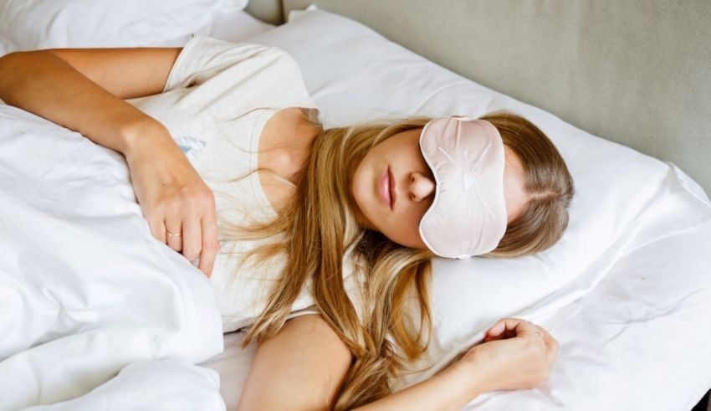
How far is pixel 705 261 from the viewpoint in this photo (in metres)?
1.16

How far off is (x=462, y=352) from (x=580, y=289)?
253 millimetres

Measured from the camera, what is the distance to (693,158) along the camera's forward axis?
126cm

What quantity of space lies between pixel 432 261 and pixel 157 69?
2.07 ft

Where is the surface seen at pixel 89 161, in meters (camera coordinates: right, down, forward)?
(-0.38, -0.06, 0.98)

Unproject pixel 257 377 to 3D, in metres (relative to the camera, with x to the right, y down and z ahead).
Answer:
(-0.15, 0.26, 1.04)

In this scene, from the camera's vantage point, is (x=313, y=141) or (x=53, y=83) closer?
(x=53, y=83)

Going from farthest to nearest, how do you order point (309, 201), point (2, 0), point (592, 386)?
1. point (2, 0)
2. point (309, 201)
3. point (592, 386)

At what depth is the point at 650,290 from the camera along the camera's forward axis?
114 centimetres

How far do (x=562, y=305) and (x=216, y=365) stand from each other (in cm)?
59

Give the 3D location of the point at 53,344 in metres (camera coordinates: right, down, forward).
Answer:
(-0.37, 0.17, 0.84)

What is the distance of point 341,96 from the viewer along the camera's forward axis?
1.48m

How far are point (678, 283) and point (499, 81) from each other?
1.91 ft

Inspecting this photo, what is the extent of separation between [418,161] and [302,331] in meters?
0.34

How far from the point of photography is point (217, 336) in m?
0.97

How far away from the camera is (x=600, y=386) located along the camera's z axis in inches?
39.6

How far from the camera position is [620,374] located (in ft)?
3.35

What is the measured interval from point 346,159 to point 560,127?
44cm

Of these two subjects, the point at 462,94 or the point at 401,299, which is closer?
the point at 401,299

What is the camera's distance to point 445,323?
1103 mm

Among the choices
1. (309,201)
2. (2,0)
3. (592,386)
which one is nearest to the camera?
(592,386)

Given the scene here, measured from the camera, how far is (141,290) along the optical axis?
0.90 meters
